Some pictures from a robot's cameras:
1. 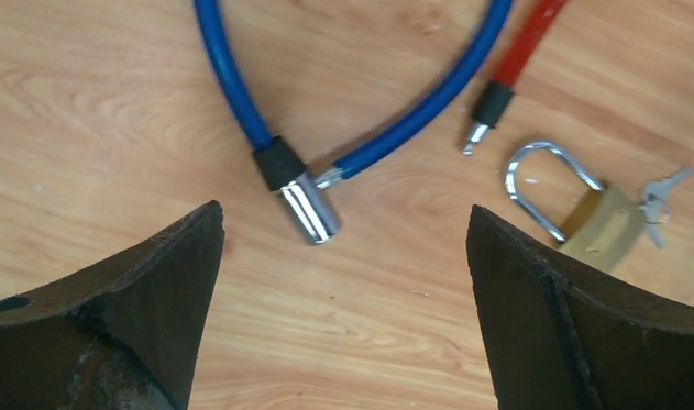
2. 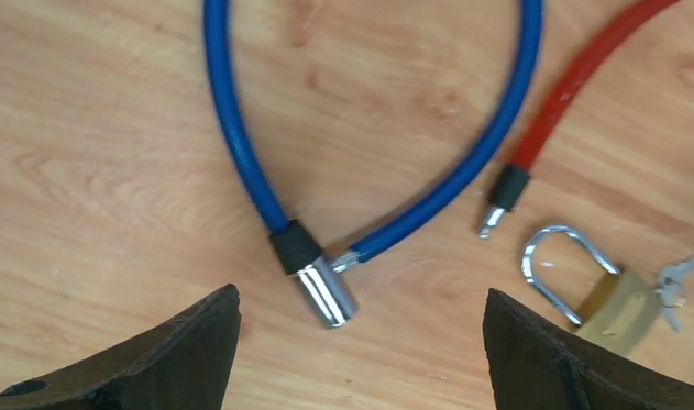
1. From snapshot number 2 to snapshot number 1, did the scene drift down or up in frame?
up
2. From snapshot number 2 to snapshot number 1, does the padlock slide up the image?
yes
